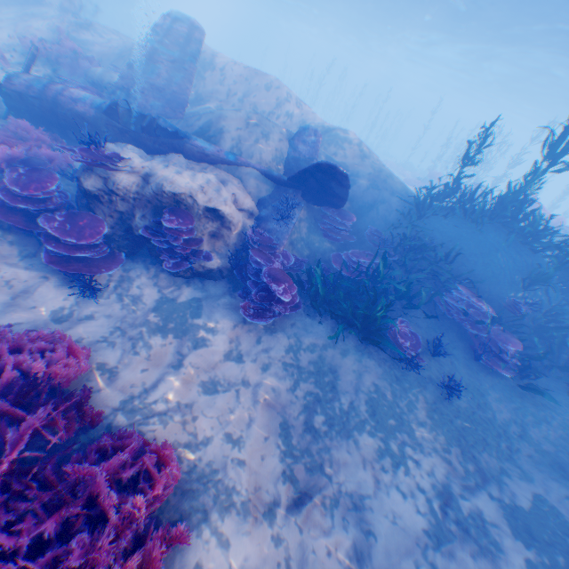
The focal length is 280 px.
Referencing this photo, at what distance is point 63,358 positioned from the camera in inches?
173

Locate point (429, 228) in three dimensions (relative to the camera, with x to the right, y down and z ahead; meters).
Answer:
(4.89, -1.90, 9.58)

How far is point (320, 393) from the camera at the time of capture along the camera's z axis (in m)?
6.04

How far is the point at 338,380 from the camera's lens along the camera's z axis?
6.26m

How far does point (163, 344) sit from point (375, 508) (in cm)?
482

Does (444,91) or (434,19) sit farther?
(444,91)

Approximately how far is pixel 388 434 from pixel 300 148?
8.52 metres

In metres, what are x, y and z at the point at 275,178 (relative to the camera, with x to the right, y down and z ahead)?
(-0.28, -3.24, 8.68)

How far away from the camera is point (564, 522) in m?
4.61

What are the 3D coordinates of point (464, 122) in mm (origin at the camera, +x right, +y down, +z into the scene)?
(50071, -45126, 79125)

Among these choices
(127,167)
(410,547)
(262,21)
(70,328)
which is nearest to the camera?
(410,547)

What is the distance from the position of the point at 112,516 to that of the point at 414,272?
882cm

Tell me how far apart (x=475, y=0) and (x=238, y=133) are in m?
24.9

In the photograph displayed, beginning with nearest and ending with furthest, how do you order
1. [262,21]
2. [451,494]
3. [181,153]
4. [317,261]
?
[451,494] < [317,261] < [181,153] < [262,21]

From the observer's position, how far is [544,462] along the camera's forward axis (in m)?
5.43

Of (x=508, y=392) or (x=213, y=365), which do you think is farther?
(x=508, y=392)

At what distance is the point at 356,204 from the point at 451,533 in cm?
915

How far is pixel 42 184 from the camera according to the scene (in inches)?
235

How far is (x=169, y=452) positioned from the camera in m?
3.78

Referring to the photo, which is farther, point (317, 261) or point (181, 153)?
point (181, 153)

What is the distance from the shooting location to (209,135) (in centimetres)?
884

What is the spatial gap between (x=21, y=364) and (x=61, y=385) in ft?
1.98

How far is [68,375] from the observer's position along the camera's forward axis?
14.4 ft
